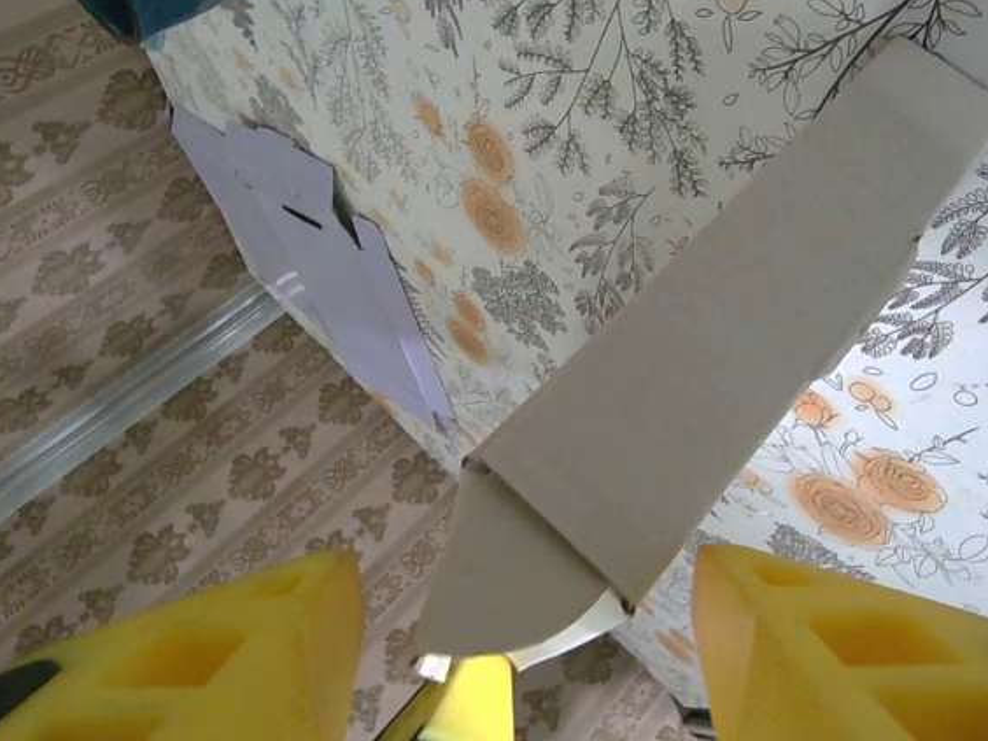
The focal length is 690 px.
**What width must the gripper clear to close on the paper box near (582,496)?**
About 2.9 cm

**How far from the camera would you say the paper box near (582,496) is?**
About 9.8 cm

